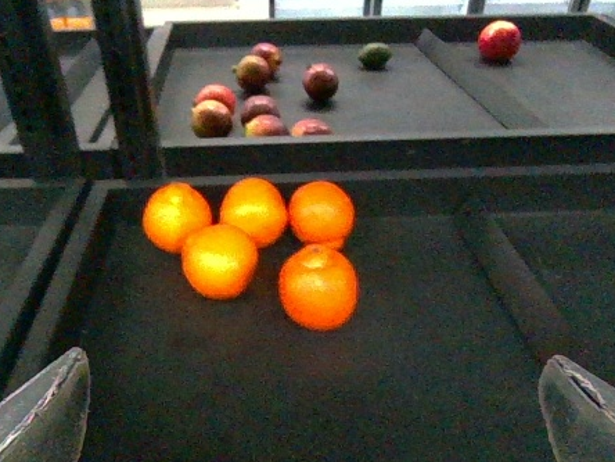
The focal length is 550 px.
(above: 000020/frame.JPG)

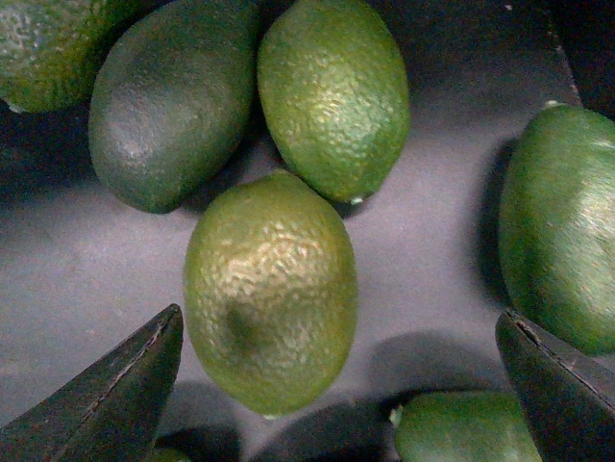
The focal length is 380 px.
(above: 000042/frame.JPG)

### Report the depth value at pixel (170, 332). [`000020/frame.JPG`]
25.7 inches

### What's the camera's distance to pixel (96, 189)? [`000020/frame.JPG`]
31.5 inches

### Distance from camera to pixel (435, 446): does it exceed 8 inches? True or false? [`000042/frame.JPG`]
false

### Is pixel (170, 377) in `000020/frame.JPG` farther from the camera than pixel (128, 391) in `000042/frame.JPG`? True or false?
true

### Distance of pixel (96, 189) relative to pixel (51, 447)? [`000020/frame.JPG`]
30.5 inches

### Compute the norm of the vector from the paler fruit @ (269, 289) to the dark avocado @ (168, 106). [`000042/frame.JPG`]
2.8 inches

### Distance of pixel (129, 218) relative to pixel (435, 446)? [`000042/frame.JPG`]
6.4 inches

